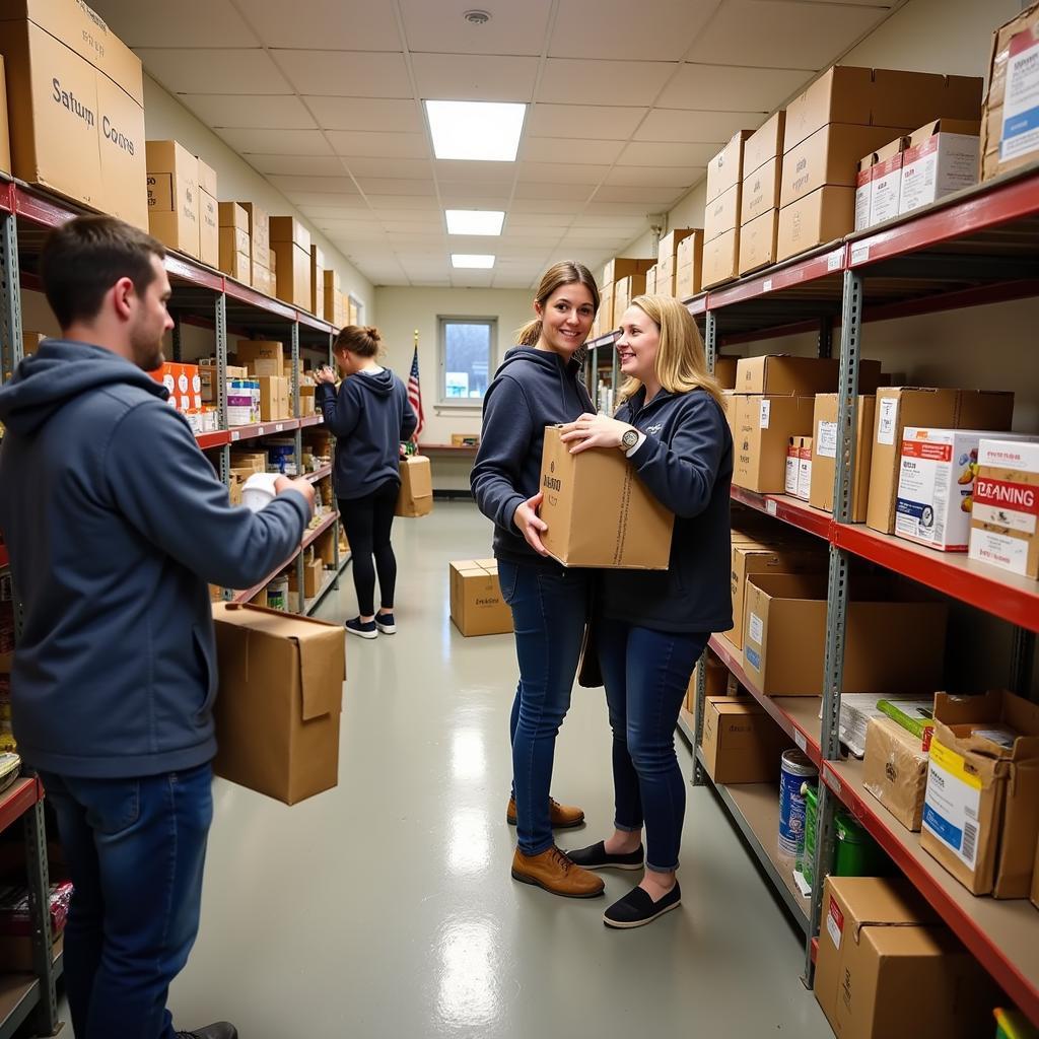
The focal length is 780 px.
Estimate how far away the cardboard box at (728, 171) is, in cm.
282.6
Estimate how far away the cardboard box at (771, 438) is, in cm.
238.9
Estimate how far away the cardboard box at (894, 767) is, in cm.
166.9
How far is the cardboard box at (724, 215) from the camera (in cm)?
281.7
